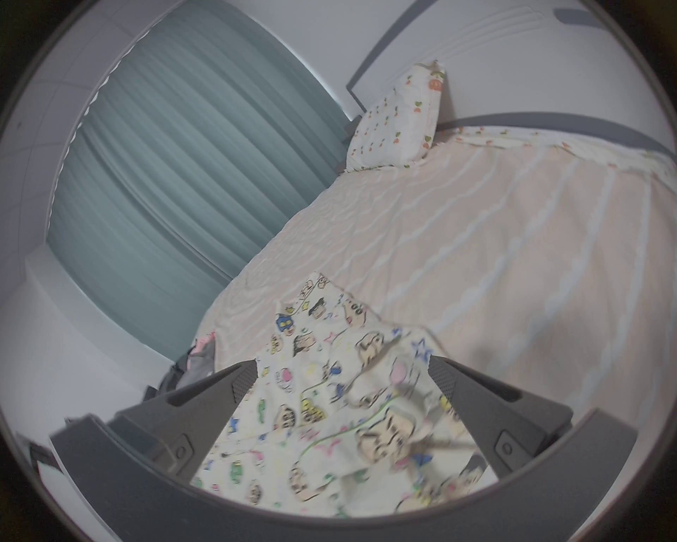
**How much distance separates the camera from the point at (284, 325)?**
~363 mm.

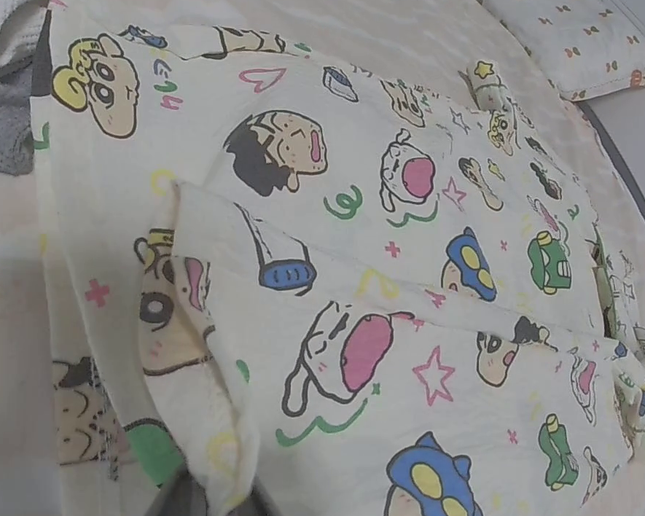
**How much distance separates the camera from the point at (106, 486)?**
~81 mm.

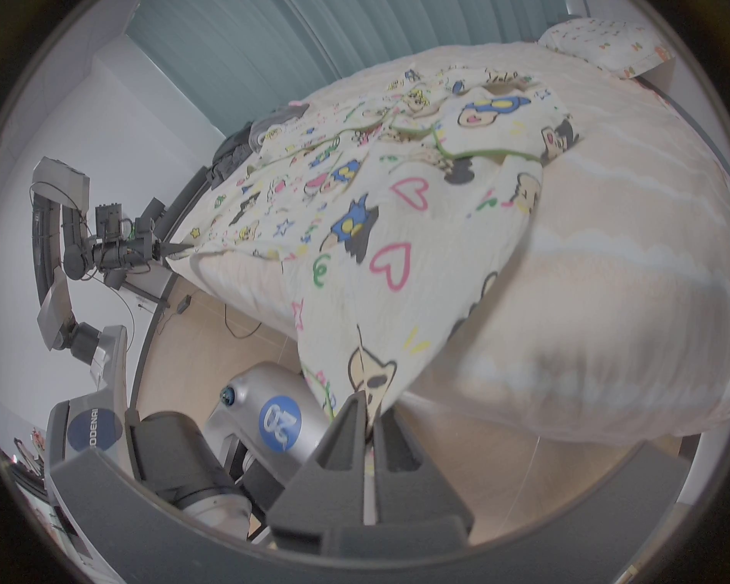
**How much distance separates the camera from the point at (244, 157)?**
~625 mm.

